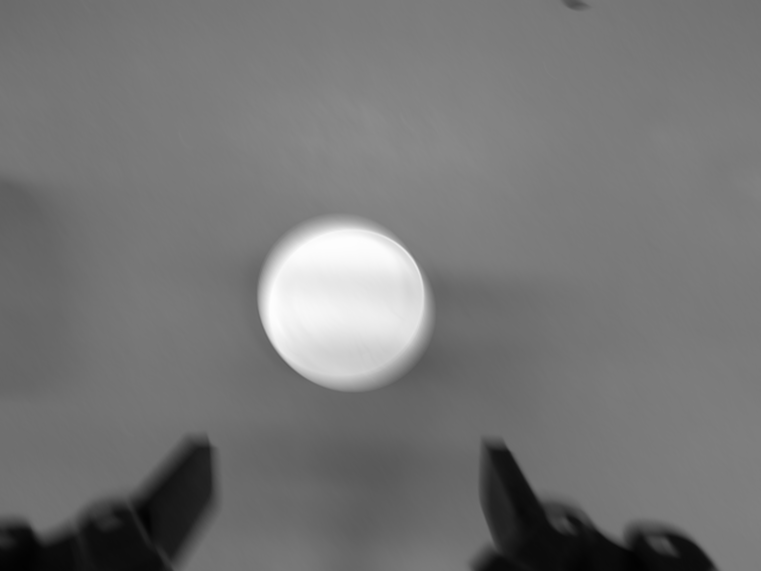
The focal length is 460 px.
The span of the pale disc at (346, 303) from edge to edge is 18.4 cm.
